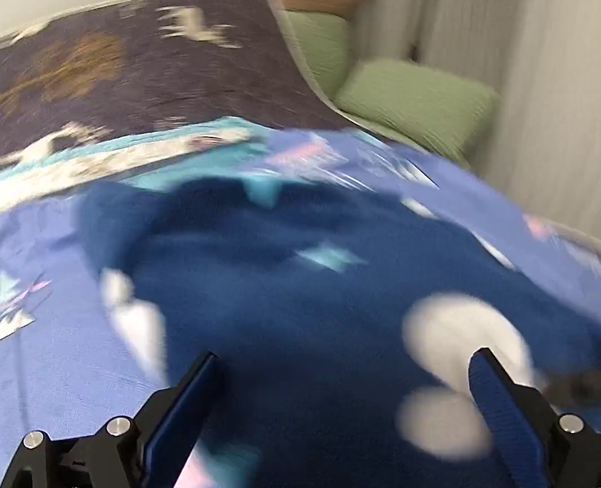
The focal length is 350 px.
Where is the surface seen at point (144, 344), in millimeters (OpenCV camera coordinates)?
(-65, 40, 128)

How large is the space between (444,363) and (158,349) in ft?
0.364

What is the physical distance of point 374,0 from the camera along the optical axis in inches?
44.90

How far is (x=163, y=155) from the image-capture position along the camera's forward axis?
65.0 centimetres

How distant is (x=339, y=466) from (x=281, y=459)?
17mm

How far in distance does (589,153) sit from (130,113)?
1274 millimetres

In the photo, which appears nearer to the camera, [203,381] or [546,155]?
[203,381]

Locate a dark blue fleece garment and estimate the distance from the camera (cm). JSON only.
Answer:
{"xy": [328, 322], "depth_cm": 12.9}

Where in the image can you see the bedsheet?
(14,373)

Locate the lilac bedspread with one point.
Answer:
[14,345]

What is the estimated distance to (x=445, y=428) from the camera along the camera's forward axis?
0.308ft

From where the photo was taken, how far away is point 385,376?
4.34 inches

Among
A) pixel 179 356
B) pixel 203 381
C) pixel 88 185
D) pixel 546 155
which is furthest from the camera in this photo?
pixel 546 155

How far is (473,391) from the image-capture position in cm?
9.2

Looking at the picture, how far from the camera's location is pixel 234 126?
77.7 centimetres

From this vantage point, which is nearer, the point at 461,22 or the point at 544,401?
the point at 544,401

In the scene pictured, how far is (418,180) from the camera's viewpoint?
1.670 ft

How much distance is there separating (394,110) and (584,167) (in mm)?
633

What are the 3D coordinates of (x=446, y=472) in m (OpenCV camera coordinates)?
(0.043, 0.070, 0.082)

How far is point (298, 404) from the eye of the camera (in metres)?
0.102
